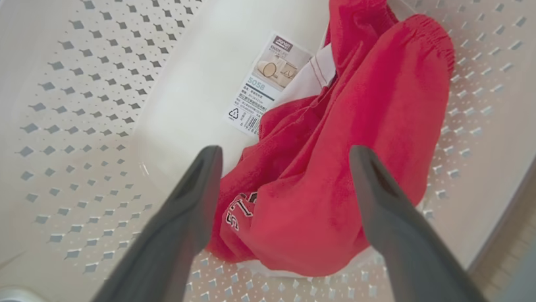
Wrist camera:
length of the paper label (cm) = 9
the paper label width estimate (cm) = 3
